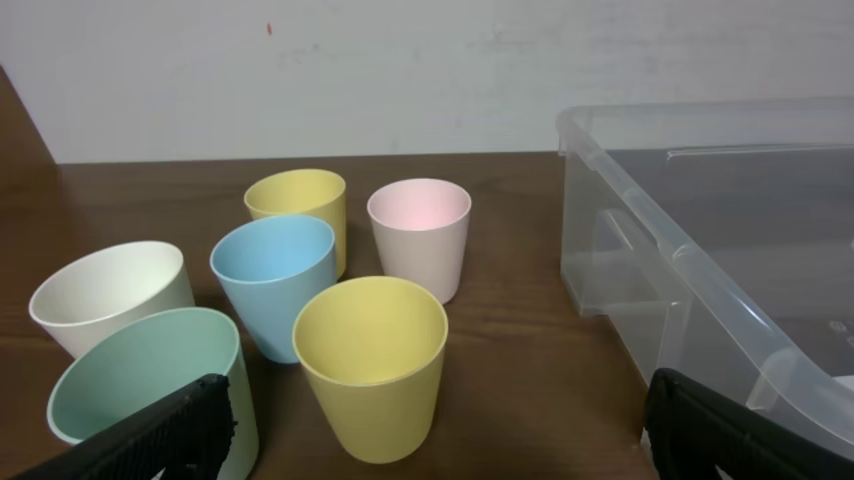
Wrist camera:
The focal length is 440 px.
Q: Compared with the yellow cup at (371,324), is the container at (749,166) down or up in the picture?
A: up
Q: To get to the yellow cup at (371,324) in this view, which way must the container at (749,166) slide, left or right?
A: left
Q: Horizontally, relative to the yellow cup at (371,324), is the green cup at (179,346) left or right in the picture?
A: left
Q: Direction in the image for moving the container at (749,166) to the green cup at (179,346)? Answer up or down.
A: down
